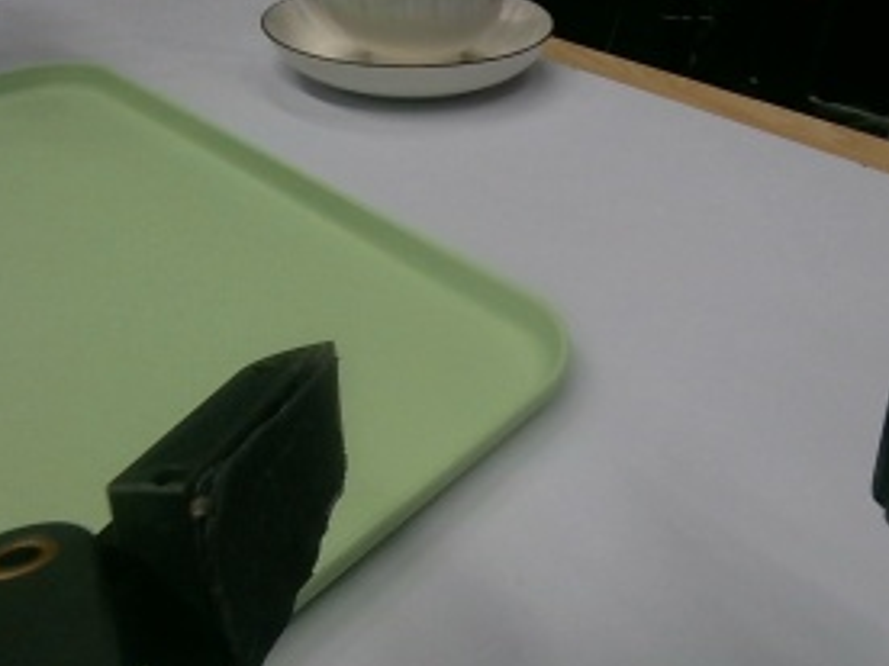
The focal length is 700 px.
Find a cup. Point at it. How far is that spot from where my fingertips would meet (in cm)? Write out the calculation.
Where the fingertips would meet: pixel (595, 394), depth ≈ 11.2 cm
Cup: pixel (413, 11), depth ≈ 38.0 cm
Ahead = object depth - fingertip depth = 38.0 - 11.2 = 26.8 cm
Right of the fingertips ≈ -7.7 cm
Down from the fingertips ≈ -19.3 cm
Total distance = √(ahead² + right² + down²) = √(26.8² + (-7.7)² + (-19.3)²) = 33.9 cm
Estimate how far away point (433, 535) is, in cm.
19.2
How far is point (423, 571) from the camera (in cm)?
18.3
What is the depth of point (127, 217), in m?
0.300
